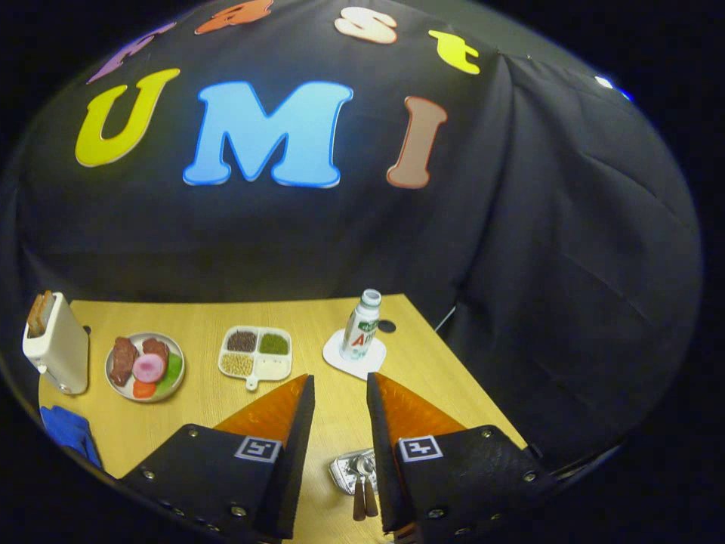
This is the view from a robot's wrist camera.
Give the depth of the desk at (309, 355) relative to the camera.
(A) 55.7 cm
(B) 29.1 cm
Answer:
A
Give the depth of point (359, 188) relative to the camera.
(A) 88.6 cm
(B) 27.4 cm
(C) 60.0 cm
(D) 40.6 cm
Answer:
C
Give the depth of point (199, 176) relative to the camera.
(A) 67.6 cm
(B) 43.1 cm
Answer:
B
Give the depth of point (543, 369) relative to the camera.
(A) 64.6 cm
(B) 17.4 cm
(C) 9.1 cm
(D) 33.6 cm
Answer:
A
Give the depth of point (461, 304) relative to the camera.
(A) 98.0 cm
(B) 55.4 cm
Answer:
A
